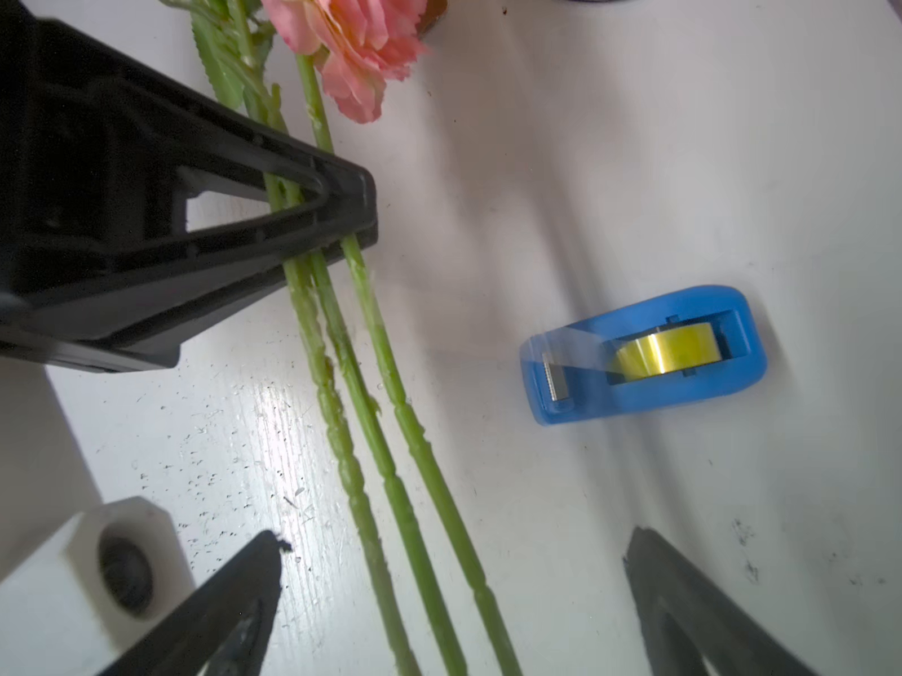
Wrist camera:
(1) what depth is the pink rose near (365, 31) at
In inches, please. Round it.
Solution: 4 in
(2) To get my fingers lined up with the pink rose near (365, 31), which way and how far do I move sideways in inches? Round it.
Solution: left by 1 in
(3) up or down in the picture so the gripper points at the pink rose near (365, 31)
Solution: up
